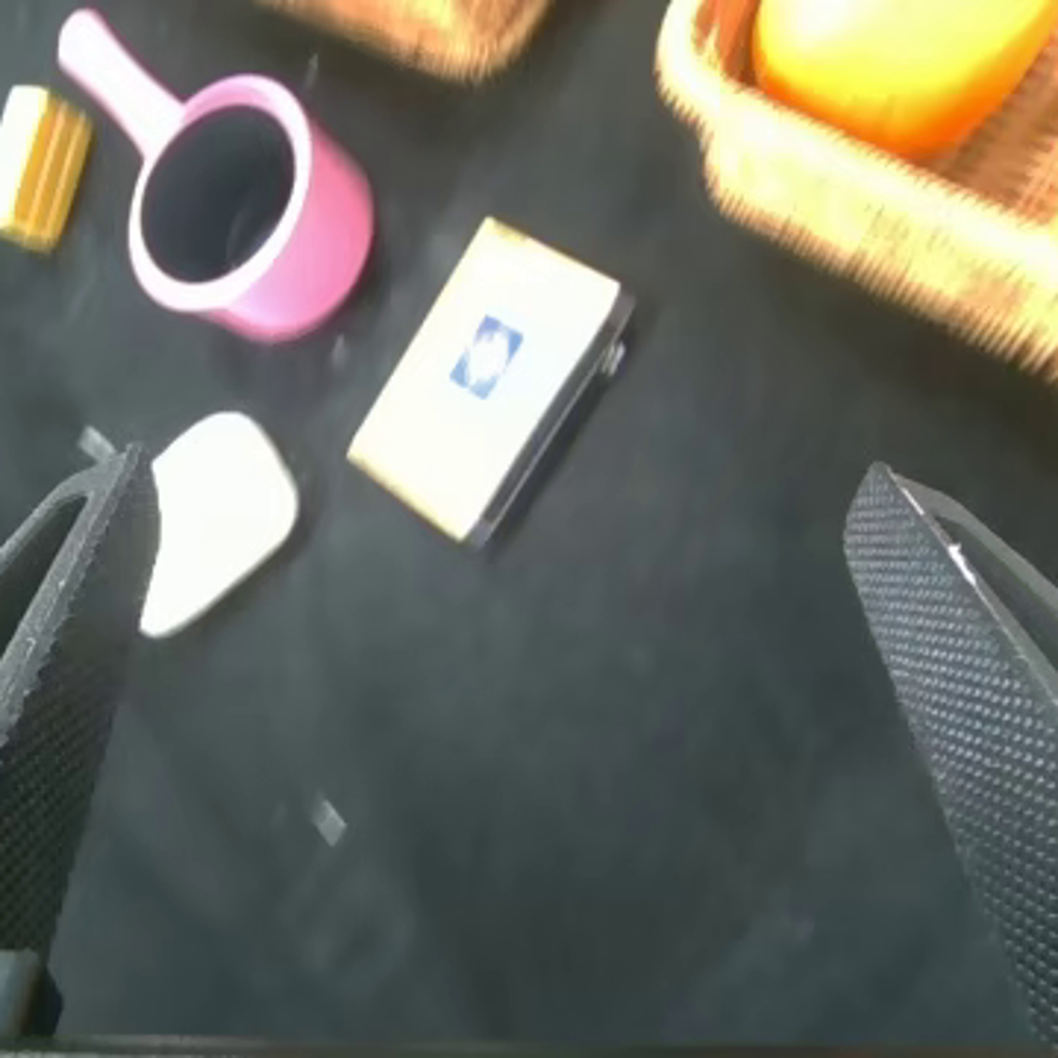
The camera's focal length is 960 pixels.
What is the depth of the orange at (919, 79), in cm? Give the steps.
Actual size ≈ 6.8 cm
Opposite edges: (759, 79), (1021, 79)
Size in the image = 1021 − 759 = 262 px
Distance from the camera = focal length × actual size ÷ size in the image = 960 × 6.8 ÷ 262 = 24.9 cm
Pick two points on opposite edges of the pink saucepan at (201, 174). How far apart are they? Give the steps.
Actual size ≈ 9.1 cm
Opposite edges: (154, 299), (239, 77)
Size in the image = √((239 − 154)² + (299 − 77)²) = 238 px
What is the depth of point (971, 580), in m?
0.098
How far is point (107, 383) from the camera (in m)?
0.456
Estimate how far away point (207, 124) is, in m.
0.383
